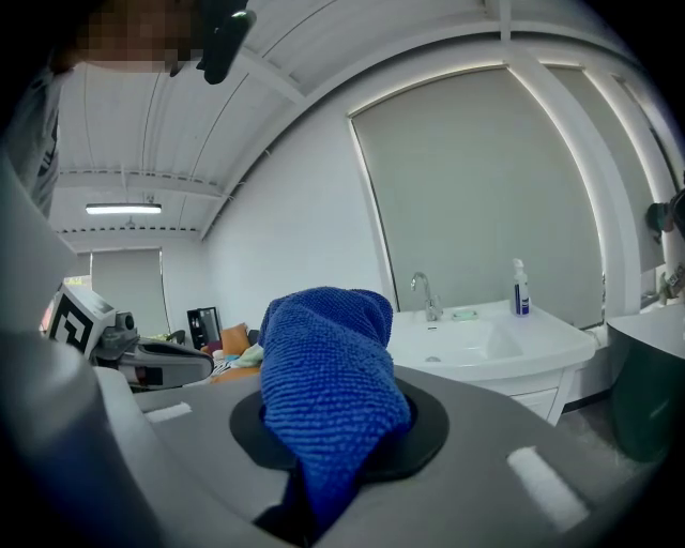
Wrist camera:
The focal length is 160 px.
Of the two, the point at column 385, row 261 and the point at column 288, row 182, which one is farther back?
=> the point at column 288, row 182
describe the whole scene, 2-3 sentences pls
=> A wide fisheye view shows a white room with a sloped ceiling, a lit ceiling light and large windows covered by grey blinds. A blue textured cloth sits front and center over the grey gripper body, with a white sink, chrome faucet and pump bottle behind it to the right. On the left there's another grey device with a black-and-white marker, a cluttered surface behind it, and part of a person with a blurred face at the top.
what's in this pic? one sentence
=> A fisheye view from a gripper with a bunched-up blue cloth in front of it, in a white room with a sink by a covered window.
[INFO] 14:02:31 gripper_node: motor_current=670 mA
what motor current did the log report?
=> The log reported a motor current of 670 mA.
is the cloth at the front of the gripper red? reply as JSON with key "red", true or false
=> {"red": false}
